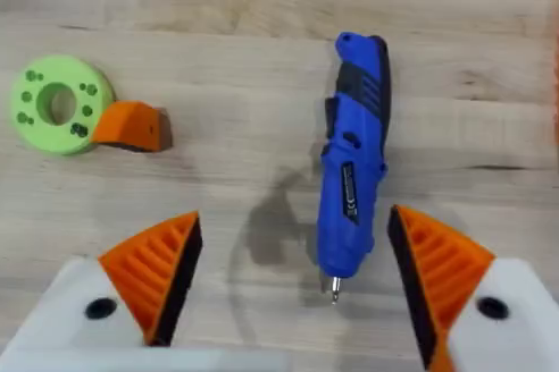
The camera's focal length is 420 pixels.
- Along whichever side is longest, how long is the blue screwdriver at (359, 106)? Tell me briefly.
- Measured end to end, the blue screwdriver at (359, 106) is approximately 20cm.
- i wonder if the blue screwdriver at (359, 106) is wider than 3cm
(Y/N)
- Y
